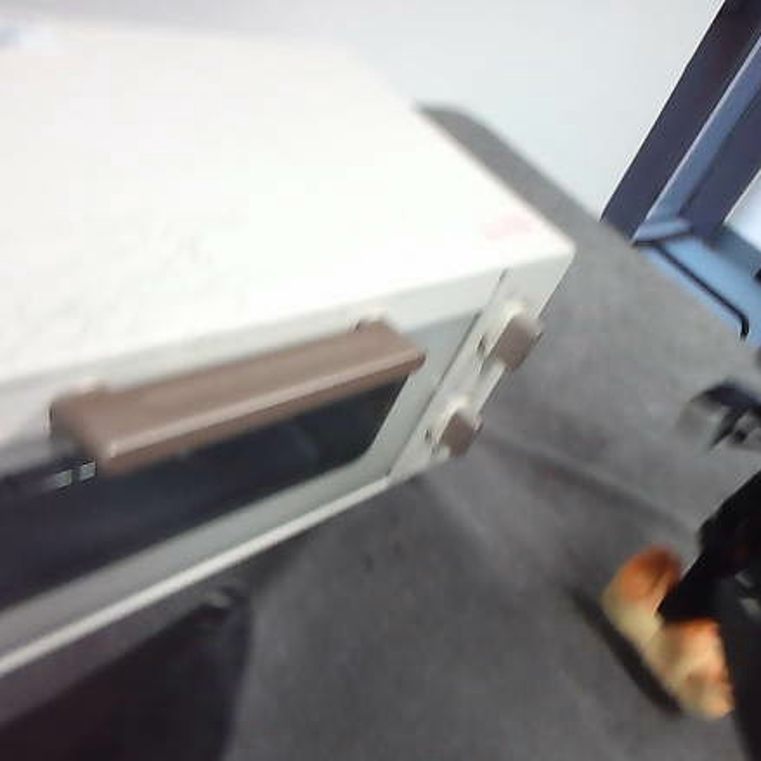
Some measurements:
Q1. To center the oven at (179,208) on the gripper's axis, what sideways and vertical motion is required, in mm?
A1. Left 113 mm, up 41 mm.

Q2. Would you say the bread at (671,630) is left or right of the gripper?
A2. Right.

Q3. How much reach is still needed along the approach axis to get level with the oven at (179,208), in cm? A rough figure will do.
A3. 19 cm.

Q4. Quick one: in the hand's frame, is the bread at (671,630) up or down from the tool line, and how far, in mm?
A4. Down 213 mm.

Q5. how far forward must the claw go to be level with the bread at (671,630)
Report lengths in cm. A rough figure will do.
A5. 29 cm.

